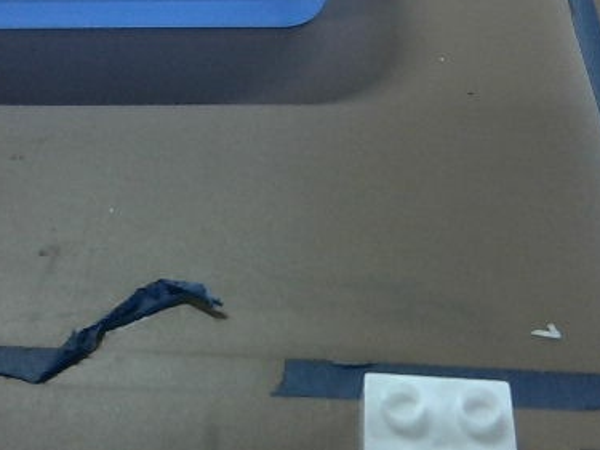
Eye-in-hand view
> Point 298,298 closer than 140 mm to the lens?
No
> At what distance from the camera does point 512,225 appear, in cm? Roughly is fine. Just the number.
22
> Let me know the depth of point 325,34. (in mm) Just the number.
269
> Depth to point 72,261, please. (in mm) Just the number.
208
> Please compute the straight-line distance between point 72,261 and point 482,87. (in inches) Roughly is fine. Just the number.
6
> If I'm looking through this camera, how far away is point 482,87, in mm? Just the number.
252
